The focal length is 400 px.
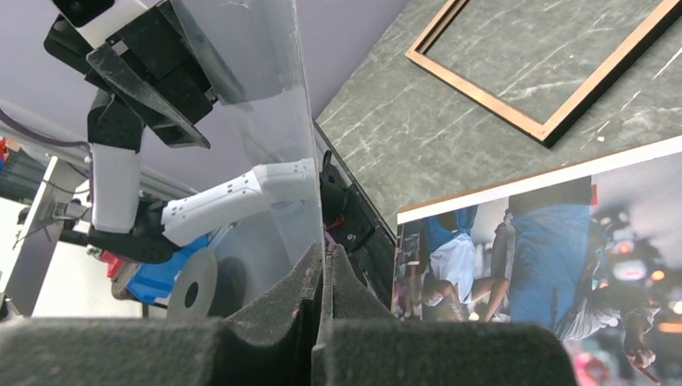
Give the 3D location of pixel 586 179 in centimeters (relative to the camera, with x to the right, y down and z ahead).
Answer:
(25.8, -1.5, 41.9)

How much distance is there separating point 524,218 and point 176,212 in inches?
19.46

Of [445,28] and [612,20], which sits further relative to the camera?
[445,28]

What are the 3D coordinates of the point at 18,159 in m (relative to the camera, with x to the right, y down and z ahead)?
(-2.719, -0.280, 3.364)

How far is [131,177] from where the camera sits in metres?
0.527

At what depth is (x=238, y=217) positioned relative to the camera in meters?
0.634

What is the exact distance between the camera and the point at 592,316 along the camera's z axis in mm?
364

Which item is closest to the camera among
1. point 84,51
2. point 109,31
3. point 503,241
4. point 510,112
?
point 109,31

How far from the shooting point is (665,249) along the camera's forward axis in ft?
1.133

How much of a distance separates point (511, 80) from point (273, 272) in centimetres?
51.6

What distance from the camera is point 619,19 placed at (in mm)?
467

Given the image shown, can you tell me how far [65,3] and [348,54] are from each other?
60.1 cm

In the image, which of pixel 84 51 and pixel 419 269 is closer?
pixel 84 51

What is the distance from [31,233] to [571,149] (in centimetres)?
97.6

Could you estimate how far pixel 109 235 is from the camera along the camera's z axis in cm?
59.2

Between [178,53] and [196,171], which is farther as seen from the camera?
[196,171]

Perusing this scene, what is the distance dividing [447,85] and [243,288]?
21.48 inches

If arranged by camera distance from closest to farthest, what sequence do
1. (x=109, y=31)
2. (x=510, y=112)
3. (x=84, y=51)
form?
(x=109, y=31) → (x=84, y=51) → (x=510, y=112)

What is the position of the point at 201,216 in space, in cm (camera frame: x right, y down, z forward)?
(-21.6, 3.6, 62.1)

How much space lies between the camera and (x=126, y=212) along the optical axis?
22.54 inches

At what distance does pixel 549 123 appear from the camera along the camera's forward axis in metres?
0.458

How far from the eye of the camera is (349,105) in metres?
0.807

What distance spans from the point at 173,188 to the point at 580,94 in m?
0.769
